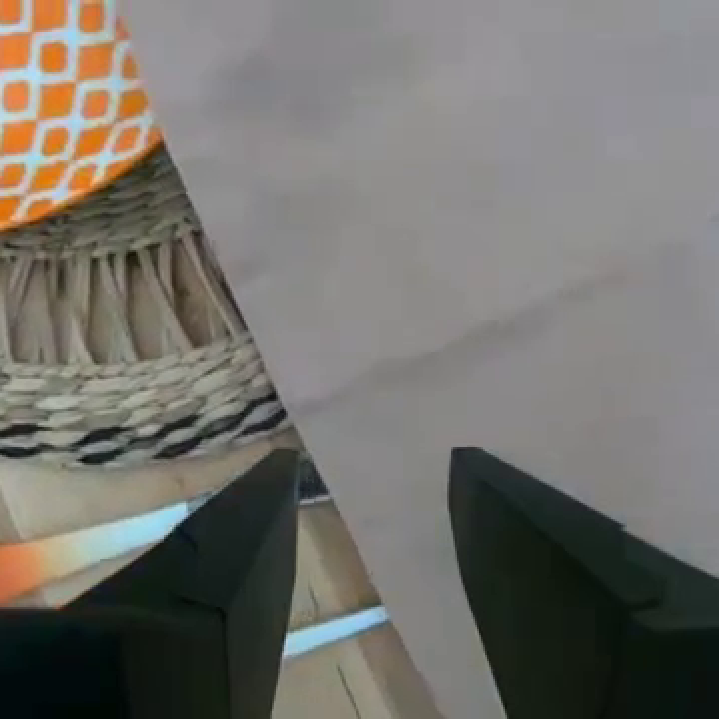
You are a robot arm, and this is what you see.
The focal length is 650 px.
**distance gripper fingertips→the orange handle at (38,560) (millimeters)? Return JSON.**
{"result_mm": 143}

